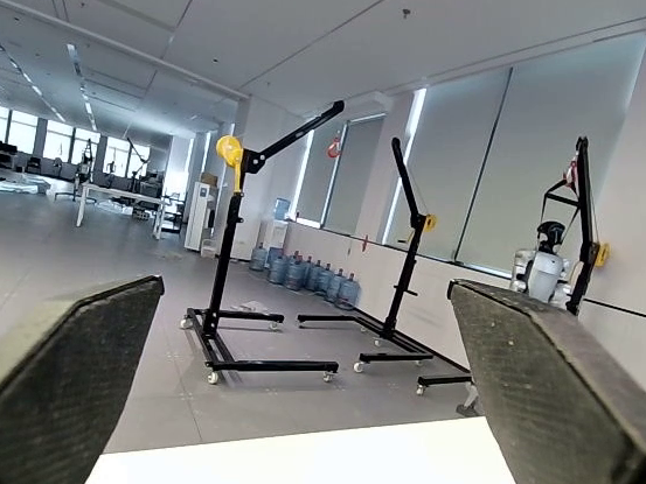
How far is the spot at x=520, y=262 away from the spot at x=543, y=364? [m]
~2.278 m
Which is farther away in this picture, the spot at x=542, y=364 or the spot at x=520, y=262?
the spot at x=520, y=262
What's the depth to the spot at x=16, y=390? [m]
~0.053 m
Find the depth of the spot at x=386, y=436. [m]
~0.562 m
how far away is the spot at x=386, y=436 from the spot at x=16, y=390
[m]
~0.605 m
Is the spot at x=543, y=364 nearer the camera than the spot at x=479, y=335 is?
yes
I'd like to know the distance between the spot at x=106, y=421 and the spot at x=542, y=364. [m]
~0.088 m
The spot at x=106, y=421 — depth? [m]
~0.074 m
